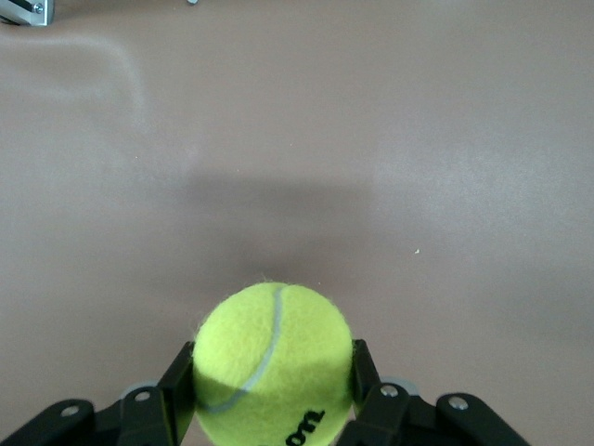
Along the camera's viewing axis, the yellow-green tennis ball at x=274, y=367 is 4.9 in out.
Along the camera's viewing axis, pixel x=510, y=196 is 13.5 in out.
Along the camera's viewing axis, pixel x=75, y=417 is 4.0 in out.
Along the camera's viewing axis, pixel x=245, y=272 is 16.1 in out.
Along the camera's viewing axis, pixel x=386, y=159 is 14.4 in out.
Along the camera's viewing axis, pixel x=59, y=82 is 17.6 in out.
